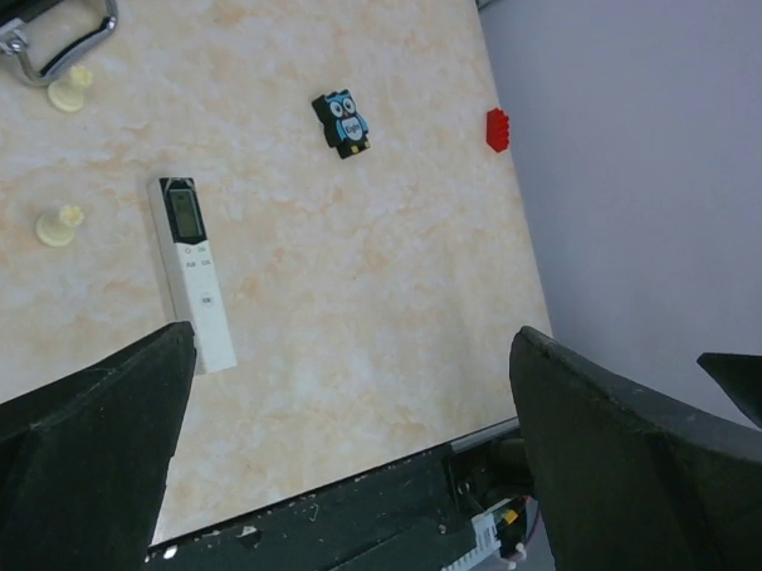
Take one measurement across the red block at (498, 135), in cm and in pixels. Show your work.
Physical size: about 7.2 cm
Opposite edges: (498, 108), (498, 152)
Apparent size = 152 - 108 = 44 px
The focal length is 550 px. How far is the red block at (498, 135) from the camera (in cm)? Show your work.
Distance = focal length * physical size / apparent size = 550 * 7.2 / 44 = 90.0 cm
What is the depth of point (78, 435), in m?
0.087
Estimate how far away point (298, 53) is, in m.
0.588
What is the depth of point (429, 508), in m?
0.551
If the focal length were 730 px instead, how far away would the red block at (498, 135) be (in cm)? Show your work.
Distance = focal length * physical size / apparent size = 730 * 7.2 / 44 = 119.5 cm
